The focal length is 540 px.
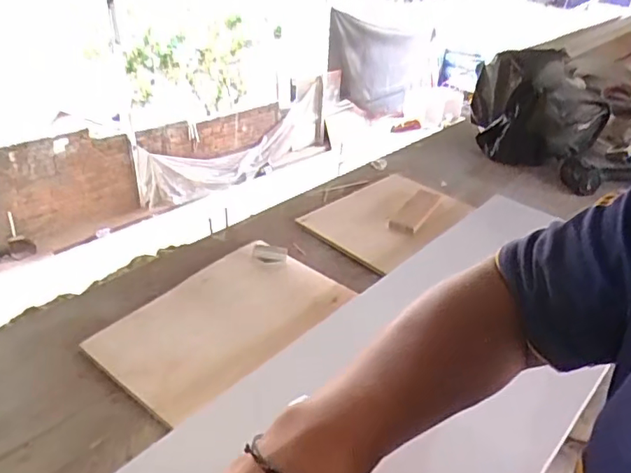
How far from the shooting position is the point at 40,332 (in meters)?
0.741

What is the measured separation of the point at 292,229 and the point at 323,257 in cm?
8.7

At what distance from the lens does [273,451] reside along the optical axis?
267 mm

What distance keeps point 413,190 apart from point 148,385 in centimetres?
65.7

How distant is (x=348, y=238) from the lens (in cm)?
97.8

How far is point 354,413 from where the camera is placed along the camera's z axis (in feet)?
0.918

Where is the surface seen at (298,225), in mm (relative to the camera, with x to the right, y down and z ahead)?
(-31, -20, 997)

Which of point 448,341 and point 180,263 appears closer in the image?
point 448,341

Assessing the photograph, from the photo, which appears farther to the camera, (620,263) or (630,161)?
(630,161)

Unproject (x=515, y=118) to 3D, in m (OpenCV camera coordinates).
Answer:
(0.489, -0.288, 1.331)

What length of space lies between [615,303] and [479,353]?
84mm

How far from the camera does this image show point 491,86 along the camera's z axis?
1327 mm

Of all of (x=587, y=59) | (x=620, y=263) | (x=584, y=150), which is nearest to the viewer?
(x=620, y=263)

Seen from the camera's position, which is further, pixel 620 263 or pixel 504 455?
pixel 504 455

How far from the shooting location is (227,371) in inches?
28.79

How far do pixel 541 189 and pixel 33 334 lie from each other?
1.057 m

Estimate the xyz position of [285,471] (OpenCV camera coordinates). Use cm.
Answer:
(-1.4, 11.0, 25.5)

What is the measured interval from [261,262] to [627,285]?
0.643 m

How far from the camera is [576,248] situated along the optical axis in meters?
0.331

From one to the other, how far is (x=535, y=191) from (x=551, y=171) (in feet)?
0.403

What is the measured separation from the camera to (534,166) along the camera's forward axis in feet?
4.356

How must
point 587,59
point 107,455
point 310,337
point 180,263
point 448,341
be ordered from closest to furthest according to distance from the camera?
1. point 448,341
2. point 107,455
3. point 310,337
4. point 180,263
5. point 587,59

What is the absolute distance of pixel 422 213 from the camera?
1038mm
